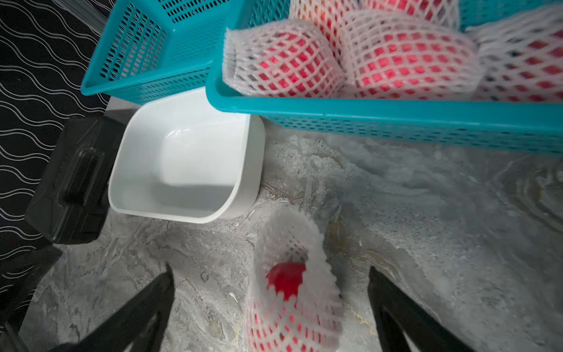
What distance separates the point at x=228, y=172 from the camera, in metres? Depth: 0.290 m.
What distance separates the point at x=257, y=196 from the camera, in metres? Depth: 0.260 m.
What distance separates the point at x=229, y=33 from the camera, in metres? Depth: 0.177 m.
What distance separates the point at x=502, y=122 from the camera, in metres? Depth: 0.091 m.
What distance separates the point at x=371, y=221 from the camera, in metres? Depth: 0.197 m.
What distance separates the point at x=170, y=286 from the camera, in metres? Depth: 0.090 m.
